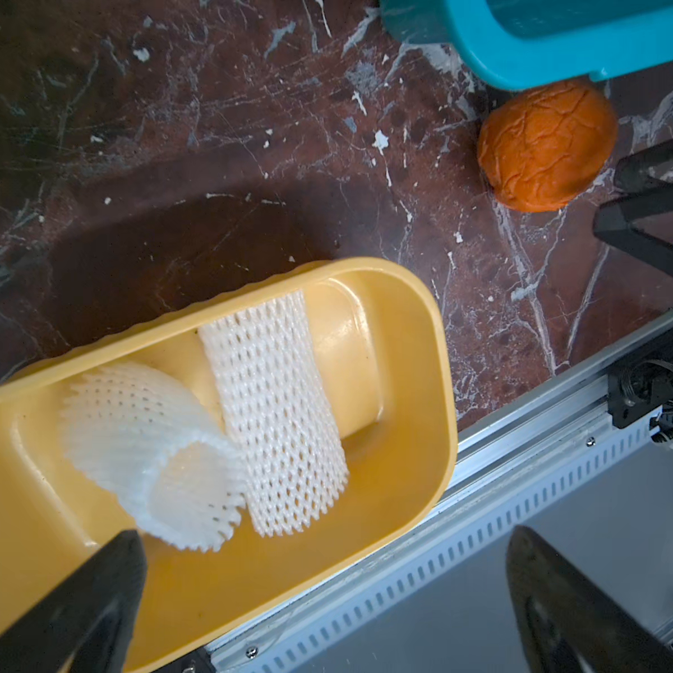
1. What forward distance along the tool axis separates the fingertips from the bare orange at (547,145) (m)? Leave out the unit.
0.159
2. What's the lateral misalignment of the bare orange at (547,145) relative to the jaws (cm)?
right by 11.9
